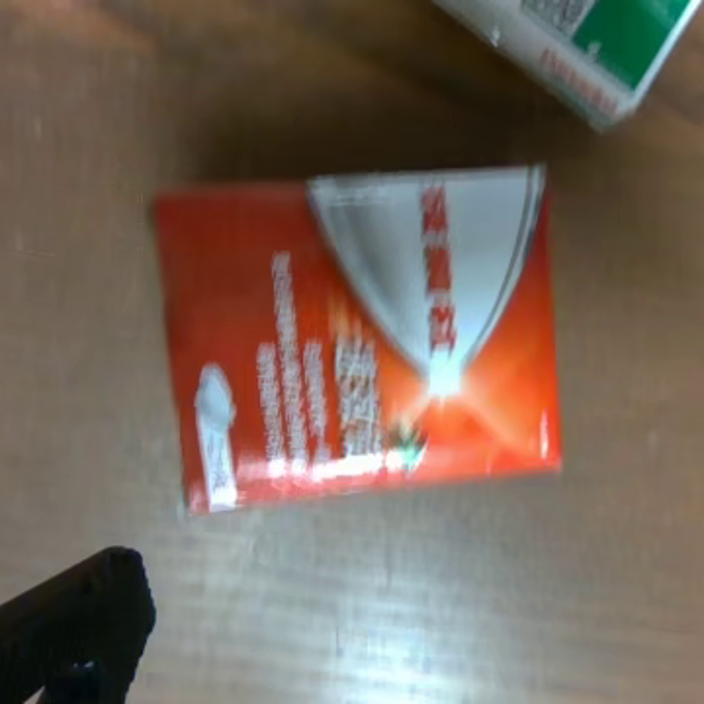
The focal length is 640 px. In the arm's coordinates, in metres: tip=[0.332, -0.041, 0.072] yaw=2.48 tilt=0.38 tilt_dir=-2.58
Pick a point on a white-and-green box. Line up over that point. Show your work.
White-and-green box: pixel (593, 45)
Spot straight below the gripper: (401, 480)
Error right in the image ≈ 0.044 m
Error up in the image ≈ 0.099 m
Image right, in the arm's axes = (cos(yaw), sin(yaw)) = (cos(2.48), sin(2.48)) = (-0.789, 0.614)
Image up, in the arm's axes = (-sin(yaw), cos(yaw)) = (-0.614, -0.789)
Move = error right × image right + error up × image up = 0.044 × (-0.789, 0.614) + 0.099 × (-0.614, -0.789) = (-0.096, -0.051) m
New position = tip + move = (0.332, -0.041) + (-0.096, -0.051) = (0.236, -0.092) m
Length of the move = √((-0.096)² + (-0.051)²) = 0.109 m
Lined up already (within 0.02 m)? 0.109 ≥ 0.02, so no
